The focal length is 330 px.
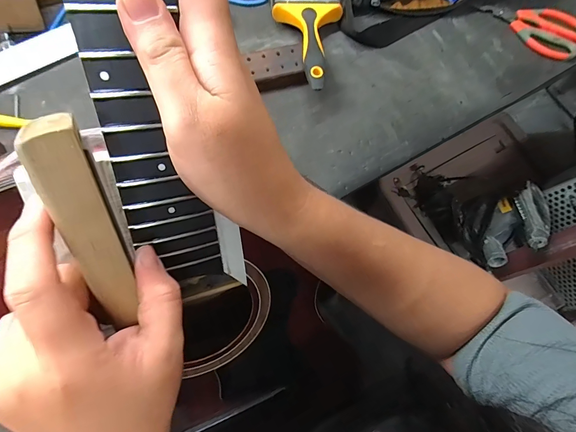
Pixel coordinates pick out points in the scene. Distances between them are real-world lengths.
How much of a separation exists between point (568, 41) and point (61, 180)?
655mm

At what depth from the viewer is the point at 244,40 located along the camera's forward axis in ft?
1.61

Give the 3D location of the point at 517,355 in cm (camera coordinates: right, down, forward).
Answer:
(17.9, 10.8, 24.7)

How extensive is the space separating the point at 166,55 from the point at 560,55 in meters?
0.55

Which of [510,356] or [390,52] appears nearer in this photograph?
[510,356]

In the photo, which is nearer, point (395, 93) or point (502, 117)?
point (395, 93)

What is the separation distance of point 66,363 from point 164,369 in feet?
0.18

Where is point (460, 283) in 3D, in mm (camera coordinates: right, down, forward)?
(153, 60, 284)

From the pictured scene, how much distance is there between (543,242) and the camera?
58.8cm

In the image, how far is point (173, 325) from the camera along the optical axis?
0.665ft

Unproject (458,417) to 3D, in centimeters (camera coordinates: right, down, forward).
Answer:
(13.9, 16.4, 25.8)

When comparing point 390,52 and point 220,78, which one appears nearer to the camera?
point 220,78

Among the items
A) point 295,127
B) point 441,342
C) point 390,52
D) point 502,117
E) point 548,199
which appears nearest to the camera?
point 441,342

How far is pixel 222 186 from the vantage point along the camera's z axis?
180 mm

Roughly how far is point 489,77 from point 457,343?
396mm

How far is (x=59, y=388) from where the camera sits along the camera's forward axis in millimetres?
157

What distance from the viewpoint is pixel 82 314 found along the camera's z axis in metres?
0.17

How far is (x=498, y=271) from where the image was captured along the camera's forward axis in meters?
0.71

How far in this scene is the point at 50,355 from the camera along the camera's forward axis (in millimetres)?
153

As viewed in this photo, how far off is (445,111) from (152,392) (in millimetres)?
467

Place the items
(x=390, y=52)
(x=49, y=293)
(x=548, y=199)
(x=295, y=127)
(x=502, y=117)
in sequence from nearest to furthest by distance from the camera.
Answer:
(x=49, y=293)
(x=295, y=127)
(x=390, y=52)
(x=548, y=199)
(x=502, y=117)

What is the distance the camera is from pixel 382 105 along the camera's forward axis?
1.499 ft

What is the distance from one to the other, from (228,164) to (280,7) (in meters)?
0.39
